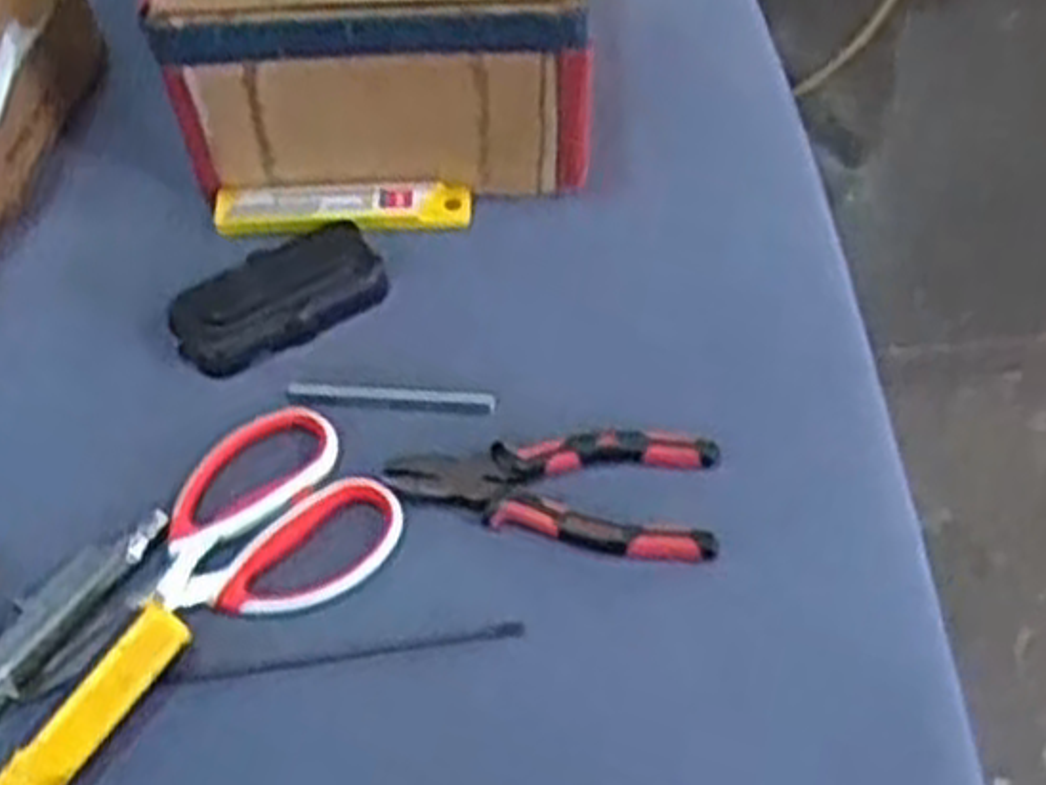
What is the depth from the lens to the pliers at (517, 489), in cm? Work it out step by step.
Edge pixels: (385, 468), (717, 551)
Physical size across the line of sight: about 16.1 cm
Size in the image = sqrt((717 - 385)^2 + (551 - 468)^2) = 342 px
Focal length: about 1500 px
Depth = focal length * physical size / size in the image = 1500 * 16.1 / 342 = 70.6 cm
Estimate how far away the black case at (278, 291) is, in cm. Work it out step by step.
Edge pixels: (176, 345), (379, 254)
Physical size across the line of sight: about 11.3 cm
Size in the image = sqrt((379 - 176)^2 + (345 - 254)^2) = 222 px
Depth = focal length * physical size / size in the image = 1500 * 11.3 / 222 = 76.4 cm
